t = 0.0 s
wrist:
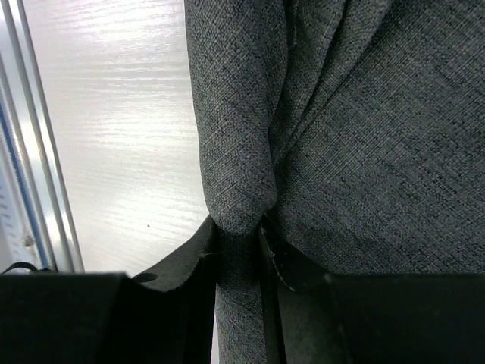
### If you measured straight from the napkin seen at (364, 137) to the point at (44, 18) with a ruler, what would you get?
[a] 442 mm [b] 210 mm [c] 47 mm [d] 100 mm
b

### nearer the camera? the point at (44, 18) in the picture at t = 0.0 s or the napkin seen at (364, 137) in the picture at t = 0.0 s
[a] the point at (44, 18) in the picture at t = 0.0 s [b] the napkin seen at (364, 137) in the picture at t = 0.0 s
b

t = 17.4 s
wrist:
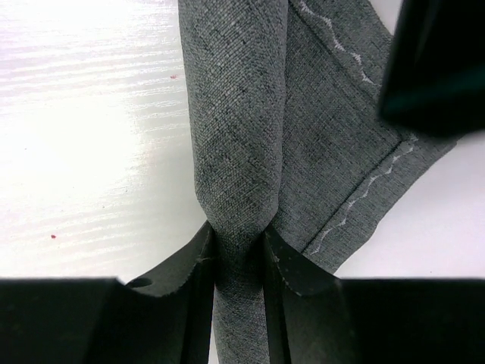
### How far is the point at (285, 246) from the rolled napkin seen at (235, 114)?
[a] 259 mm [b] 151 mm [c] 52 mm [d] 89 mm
c

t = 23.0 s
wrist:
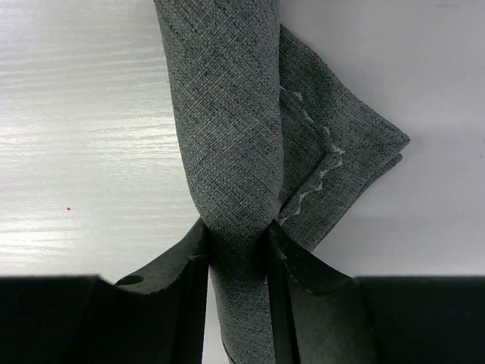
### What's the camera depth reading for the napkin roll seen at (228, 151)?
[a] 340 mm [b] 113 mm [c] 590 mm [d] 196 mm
b

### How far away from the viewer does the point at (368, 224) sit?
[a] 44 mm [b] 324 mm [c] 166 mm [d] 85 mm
c

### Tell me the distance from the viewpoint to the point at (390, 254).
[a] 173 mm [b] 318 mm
a

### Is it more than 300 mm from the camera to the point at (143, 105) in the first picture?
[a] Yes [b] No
b

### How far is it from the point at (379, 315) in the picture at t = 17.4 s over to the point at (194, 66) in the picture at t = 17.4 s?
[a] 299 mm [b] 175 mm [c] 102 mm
c

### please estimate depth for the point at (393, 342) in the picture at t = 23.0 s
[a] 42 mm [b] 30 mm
b

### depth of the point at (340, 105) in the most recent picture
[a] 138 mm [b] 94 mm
a

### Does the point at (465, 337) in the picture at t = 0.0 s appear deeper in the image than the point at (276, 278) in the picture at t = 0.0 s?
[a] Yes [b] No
b

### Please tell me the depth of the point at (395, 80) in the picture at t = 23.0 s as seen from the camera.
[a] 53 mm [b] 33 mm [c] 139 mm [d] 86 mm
c

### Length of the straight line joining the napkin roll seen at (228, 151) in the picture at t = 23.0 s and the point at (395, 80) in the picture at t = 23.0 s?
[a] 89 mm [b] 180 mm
a

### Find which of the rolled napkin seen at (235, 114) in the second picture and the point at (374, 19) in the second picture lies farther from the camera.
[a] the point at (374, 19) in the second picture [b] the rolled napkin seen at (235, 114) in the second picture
a

